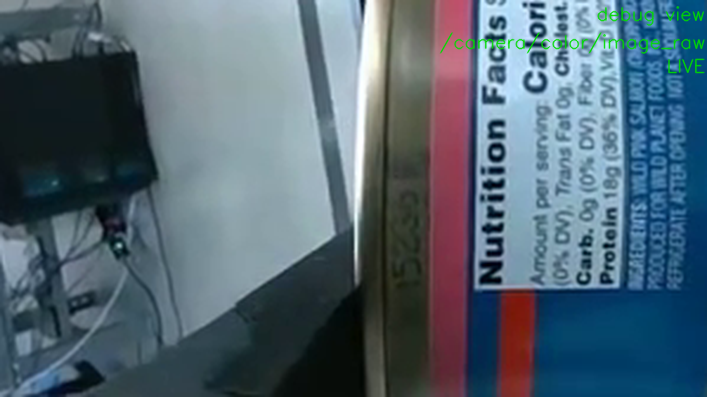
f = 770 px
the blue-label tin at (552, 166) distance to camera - 8 cm
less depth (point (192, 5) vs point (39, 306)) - point (192, 5)
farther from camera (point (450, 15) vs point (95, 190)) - point (95, 190)
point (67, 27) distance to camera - 296 cm
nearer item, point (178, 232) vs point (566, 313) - point (566, 313)
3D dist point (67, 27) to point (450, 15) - 312 cm
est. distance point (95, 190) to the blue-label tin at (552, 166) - 277 cm
